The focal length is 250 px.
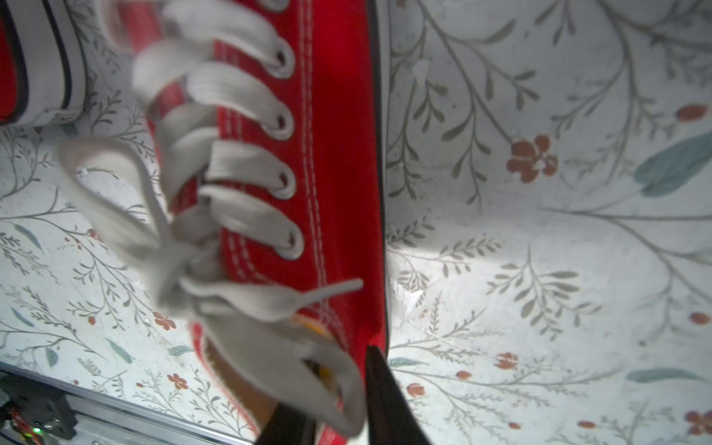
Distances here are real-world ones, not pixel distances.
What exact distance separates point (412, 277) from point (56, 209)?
0.243 metres

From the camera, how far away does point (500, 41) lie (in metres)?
0.093

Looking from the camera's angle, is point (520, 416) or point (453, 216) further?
point (520, 416)

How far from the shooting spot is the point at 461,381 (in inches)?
5.95

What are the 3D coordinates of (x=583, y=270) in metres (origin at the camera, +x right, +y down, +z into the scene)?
(0.109, 0.022, 0.114)

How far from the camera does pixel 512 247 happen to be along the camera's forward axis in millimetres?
118

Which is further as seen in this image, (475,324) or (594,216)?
(475,324)

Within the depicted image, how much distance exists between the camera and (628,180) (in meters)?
0.099

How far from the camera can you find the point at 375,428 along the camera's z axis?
65mm

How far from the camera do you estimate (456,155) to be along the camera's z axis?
0.358ft

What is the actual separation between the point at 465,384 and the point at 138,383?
0.278 metres

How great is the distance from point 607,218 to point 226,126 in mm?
150

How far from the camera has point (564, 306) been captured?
0.122m

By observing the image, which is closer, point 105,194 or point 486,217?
point 486,217

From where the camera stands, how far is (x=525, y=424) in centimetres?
15.2

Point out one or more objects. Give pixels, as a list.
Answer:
- grey-white tongue (269, 347)

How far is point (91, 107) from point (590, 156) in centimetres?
24.7

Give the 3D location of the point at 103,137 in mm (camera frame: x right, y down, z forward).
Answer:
(-141, -44, 145)
